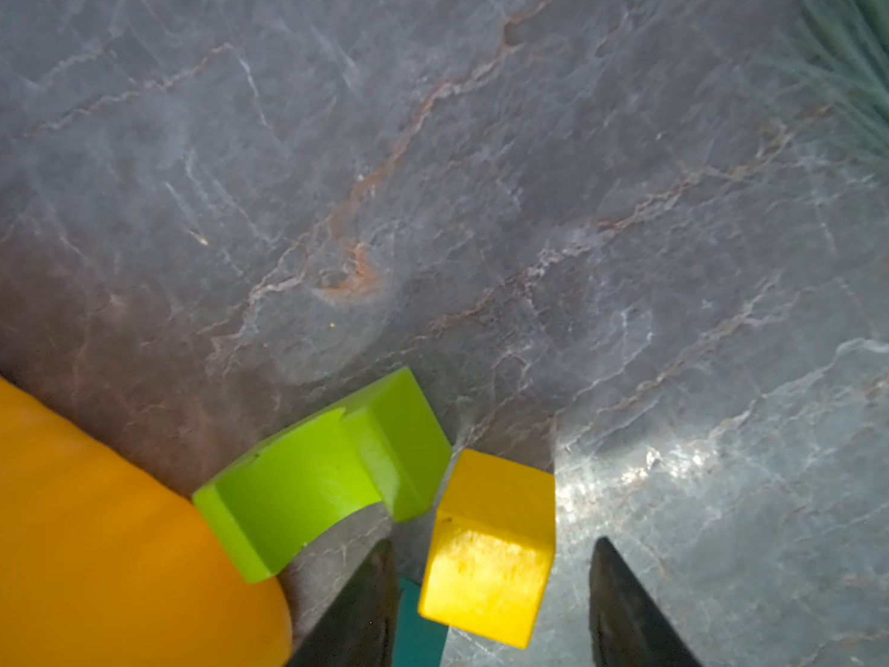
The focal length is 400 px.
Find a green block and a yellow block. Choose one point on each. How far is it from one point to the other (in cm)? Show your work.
Green block: at (360, 454), depth ~ 9.4 cm
Yellow block: at (492, 547), depth ~ 9.4 cm
Offset across the image ~ 3.7 cm
Depth offset = 9.4 - 9.4 = 0.0 cm
Straight-line distance = sqrt(offset across the image**2 + depth offset**2) = sqrt(3.7**2 + 0.0**2) = 3.7 cm
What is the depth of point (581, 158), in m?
0.10
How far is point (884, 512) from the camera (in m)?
0.11
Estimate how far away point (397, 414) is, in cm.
10.0
